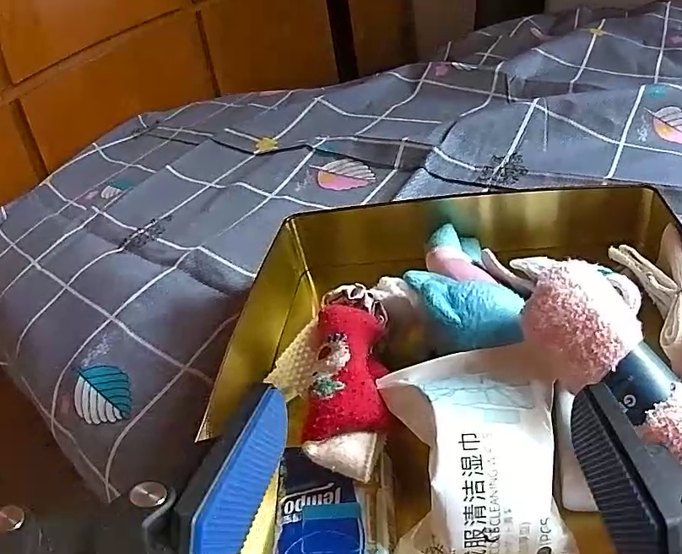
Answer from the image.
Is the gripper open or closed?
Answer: It is open.
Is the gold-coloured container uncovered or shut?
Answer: The container is uncovered, with its contents in view.
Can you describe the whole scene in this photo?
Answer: A gold-coloured container holding soft, colourful items and packs of tissues or wipes sits beside grey checked fabric with leaf designs. Brown wooden panels are visible in the background. Two gripper jaws reach in from the bottom of the view.
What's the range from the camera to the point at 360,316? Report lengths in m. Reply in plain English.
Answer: As far as I can tell, the point at 360,316 is 0.274 metres from the camera.
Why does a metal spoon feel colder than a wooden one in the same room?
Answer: Metal conducts heat away from your hand faster than wood does.
